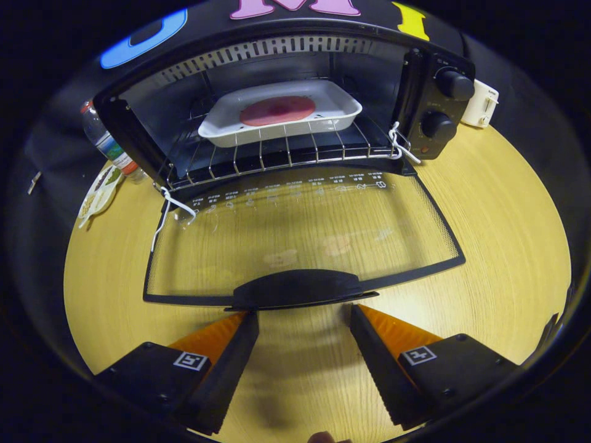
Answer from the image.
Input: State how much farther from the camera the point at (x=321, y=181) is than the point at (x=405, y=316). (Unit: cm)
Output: Looks like 7 cm.
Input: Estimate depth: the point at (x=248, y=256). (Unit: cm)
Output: 19 cm from the camera.
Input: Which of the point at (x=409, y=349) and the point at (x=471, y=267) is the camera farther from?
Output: It's the point at (x=471, y=267).
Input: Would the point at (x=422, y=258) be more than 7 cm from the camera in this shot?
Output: Yes
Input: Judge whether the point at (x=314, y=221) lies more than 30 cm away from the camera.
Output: No
